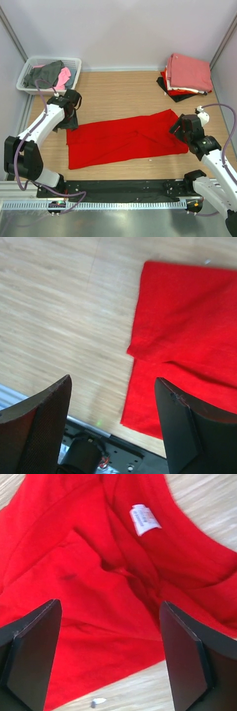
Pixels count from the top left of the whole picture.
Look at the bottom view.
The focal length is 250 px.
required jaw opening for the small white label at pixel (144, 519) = 0.019 metres
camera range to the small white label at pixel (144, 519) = 0.232 metres
